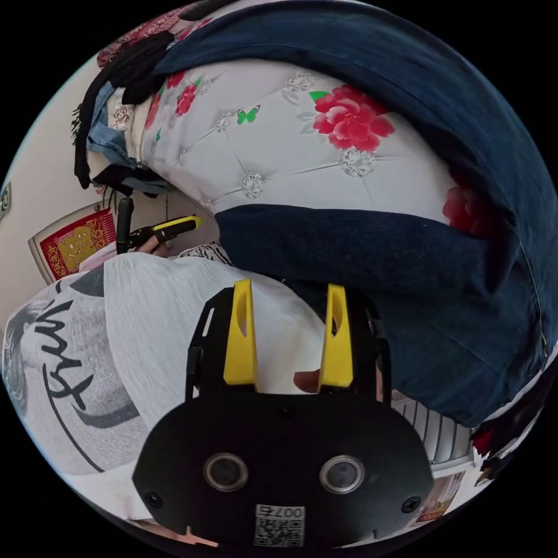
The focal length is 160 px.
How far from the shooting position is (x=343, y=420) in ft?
0.131

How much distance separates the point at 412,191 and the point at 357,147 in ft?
0.257

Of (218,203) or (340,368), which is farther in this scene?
(218,203)

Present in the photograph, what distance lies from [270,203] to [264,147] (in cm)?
8.2

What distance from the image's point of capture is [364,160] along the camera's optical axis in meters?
0.136

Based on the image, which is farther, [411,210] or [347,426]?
[411,210]

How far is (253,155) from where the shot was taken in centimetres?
18.7

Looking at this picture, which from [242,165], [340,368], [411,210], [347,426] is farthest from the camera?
[242,165]

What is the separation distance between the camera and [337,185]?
163 millimetres

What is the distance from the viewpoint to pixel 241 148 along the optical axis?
0.188 metres

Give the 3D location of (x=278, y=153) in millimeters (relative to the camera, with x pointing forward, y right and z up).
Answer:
(173, -2, 172)

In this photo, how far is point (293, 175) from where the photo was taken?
180mm

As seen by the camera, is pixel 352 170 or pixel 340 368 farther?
pixel 352 170

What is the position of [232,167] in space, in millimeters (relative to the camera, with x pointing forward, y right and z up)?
(210, -74, 185)

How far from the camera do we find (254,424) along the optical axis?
41 millimetres

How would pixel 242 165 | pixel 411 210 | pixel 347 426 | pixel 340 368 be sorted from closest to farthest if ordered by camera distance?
1. pixel 347 426
2. pixel 340 368
3. pixel 411 210
4. pixel 242 165

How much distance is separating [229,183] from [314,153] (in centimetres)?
14.3

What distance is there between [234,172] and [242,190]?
34 mm

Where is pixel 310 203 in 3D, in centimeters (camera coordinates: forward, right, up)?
(18.7, 3.9, 10.3)

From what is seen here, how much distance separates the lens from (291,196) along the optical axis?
19.4 cm

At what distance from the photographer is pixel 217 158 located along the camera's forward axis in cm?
21.4

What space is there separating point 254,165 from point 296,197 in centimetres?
8.1
